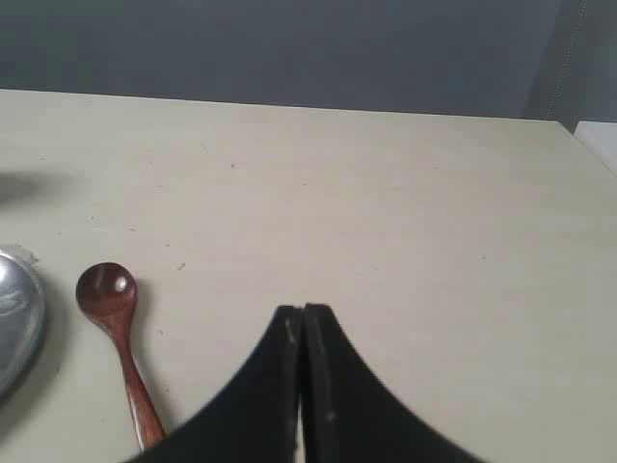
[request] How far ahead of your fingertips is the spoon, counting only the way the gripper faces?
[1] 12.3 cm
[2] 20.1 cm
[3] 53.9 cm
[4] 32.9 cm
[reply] [2]
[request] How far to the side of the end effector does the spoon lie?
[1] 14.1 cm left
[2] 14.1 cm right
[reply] [1]
